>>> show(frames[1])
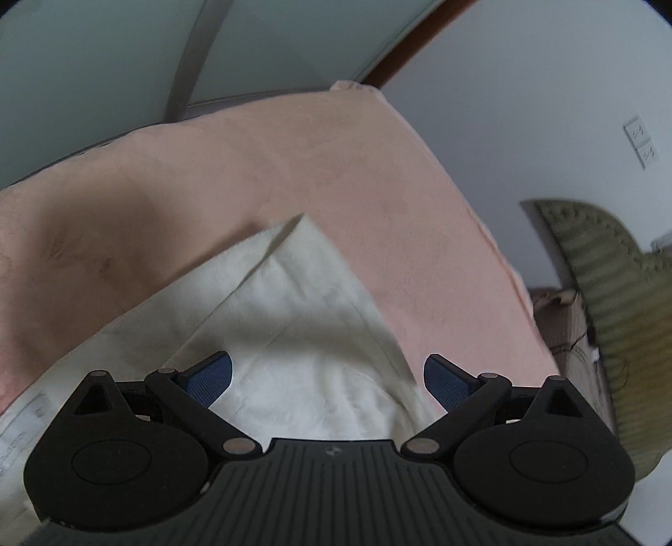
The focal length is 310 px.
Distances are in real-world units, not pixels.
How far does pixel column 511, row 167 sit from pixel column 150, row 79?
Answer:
110.4 cm
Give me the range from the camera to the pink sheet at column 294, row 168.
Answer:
22.5 cm
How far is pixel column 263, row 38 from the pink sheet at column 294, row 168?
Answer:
54.8 cm
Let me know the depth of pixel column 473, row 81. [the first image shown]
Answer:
84.5 cm
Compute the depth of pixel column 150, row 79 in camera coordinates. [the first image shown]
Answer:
41.4 cm
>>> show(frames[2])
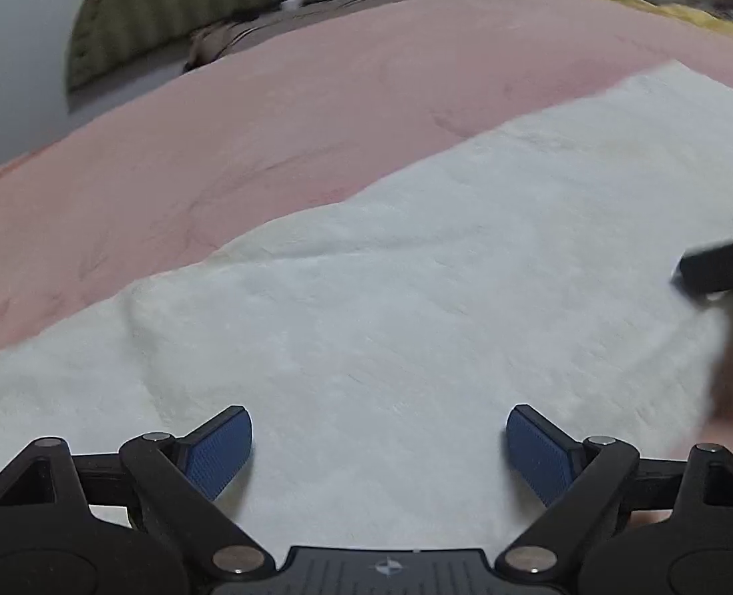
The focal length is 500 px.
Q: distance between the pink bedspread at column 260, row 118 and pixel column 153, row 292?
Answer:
22.6 cm
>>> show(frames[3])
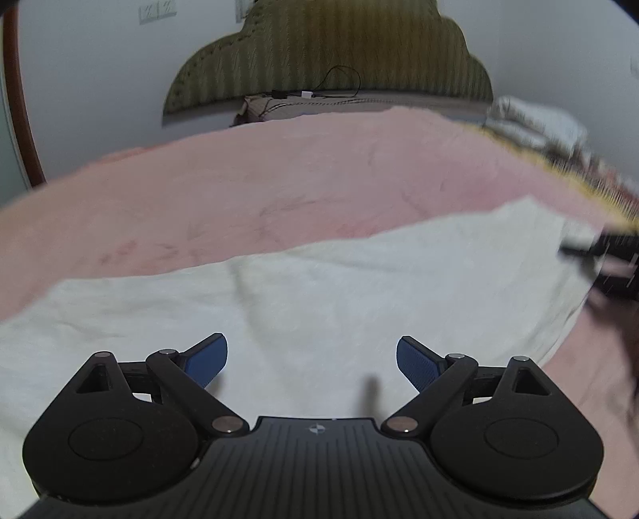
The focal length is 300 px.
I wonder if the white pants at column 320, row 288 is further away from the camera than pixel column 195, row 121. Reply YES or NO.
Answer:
NO
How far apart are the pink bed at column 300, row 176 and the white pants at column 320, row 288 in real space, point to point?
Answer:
22.0 cm
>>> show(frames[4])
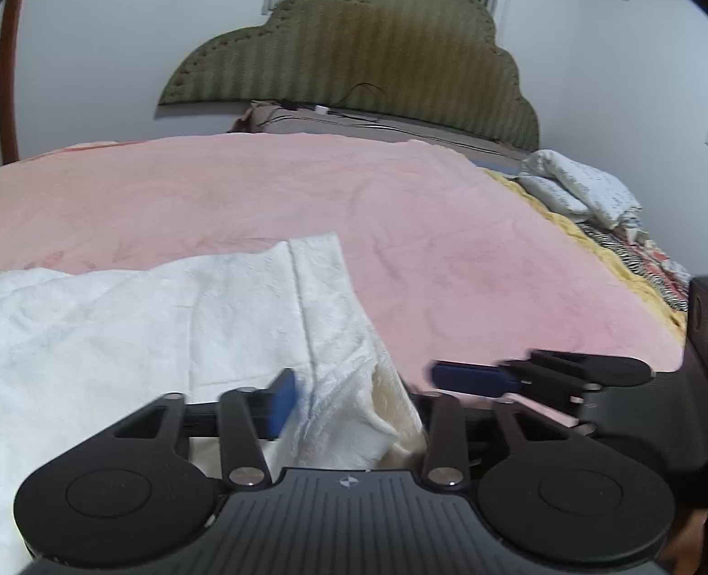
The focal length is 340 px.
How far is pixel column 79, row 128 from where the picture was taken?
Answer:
89.6 cm
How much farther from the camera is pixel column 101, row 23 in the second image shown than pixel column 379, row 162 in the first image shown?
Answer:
72.1 cm
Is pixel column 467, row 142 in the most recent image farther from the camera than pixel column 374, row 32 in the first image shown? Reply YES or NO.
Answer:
YES
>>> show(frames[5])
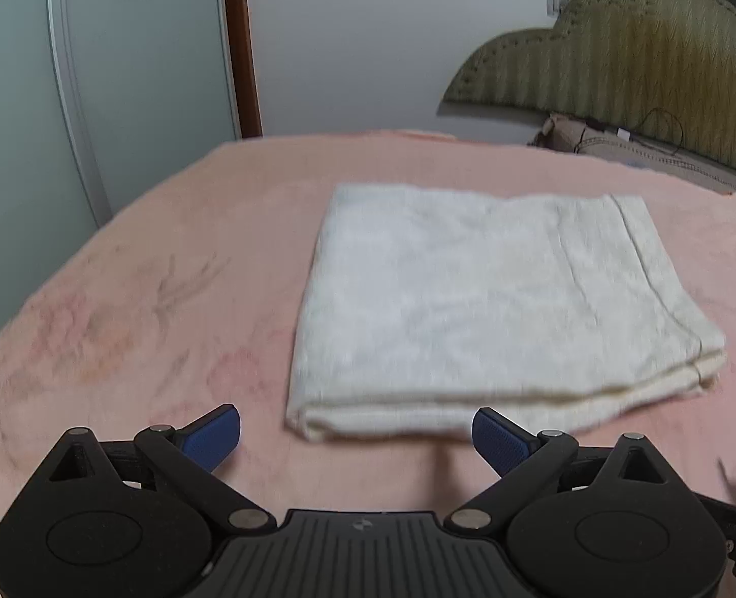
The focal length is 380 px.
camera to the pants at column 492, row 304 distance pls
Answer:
21.1 cm
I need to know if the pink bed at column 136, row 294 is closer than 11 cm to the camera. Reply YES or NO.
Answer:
NO
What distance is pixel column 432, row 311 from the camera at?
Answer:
21.5 cm
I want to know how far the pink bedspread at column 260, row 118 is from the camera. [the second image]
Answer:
39.3 cm
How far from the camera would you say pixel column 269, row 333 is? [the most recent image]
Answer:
23.6 cm
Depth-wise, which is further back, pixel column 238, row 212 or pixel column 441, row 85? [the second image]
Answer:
pixel column 441, row 85
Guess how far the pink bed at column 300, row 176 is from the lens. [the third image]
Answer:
39.8 cm
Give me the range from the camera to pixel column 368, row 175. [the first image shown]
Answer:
27.0 cm
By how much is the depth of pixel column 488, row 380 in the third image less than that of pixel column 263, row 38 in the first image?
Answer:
44.7 cm
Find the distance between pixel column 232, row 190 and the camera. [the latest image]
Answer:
42.0 cm
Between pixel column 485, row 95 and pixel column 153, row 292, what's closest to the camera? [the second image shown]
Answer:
pixel column 153, row 292
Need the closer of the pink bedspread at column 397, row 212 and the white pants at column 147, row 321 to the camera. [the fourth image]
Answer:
the white pants
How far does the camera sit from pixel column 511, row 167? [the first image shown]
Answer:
93.0 cm
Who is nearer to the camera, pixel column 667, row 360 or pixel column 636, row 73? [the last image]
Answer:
pixel column 667, row 360
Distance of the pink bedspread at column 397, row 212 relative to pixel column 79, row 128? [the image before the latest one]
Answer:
136.1 cm
